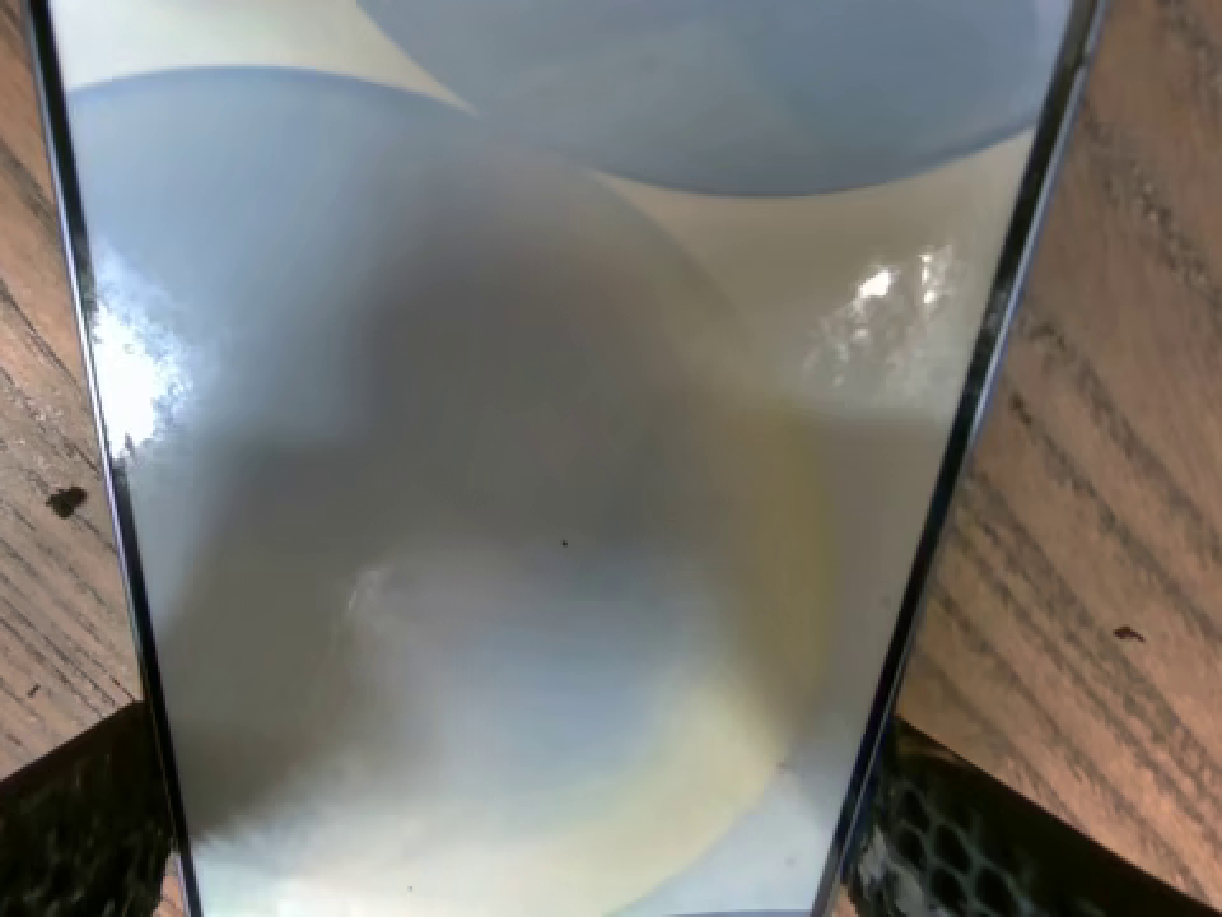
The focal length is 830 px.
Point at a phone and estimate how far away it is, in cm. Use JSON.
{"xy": [546, 268], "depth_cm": 6.7}
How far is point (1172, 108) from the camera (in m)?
0.068
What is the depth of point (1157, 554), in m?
0.085
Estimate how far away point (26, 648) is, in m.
0.093
